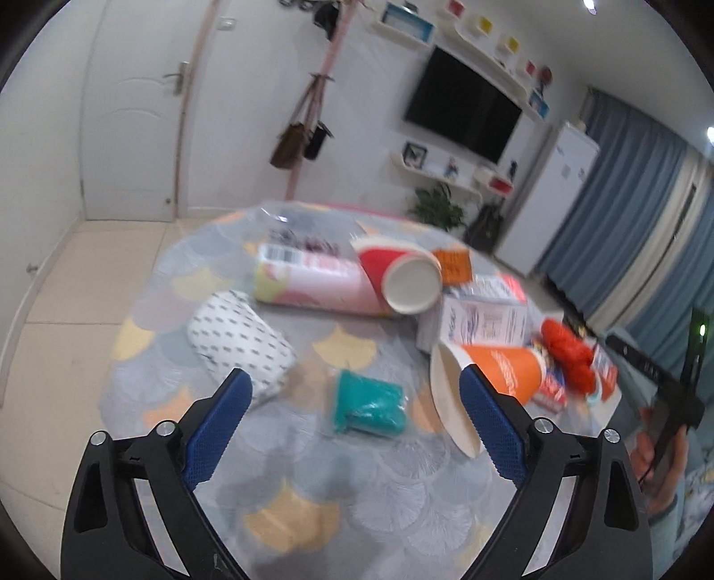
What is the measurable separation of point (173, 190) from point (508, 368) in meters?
1.822

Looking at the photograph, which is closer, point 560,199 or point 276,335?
point 276,335

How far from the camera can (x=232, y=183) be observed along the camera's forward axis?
1487 millimetres

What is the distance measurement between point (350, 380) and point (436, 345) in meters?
0.082

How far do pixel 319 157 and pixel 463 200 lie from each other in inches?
53.94

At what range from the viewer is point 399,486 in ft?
0.512

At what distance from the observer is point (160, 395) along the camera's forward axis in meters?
0.147

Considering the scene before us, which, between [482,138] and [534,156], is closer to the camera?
[482,138]

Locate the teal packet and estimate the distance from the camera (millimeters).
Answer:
(368, 404), 177 millimeters

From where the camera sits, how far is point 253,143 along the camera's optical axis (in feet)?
4.466

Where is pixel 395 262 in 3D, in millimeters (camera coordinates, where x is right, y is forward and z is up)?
(29, 212, 26)

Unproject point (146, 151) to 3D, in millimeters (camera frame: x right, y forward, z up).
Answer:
(-1219, 1068, 832)

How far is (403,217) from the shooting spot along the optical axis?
85.05 inches

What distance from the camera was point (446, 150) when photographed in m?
1.840

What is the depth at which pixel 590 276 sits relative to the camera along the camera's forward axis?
2.035 meters

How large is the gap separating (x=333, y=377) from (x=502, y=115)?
95.50 inches

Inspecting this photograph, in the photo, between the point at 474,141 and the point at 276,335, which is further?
the point at 474,141

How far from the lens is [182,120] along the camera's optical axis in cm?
106.0

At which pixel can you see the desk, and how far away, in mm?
[313,500], 135 mm

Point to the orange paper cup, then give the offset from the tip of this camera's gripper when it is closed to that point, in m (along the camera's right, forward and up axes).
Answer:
(504, 379), offset (0.125, 0.070, -0.036)
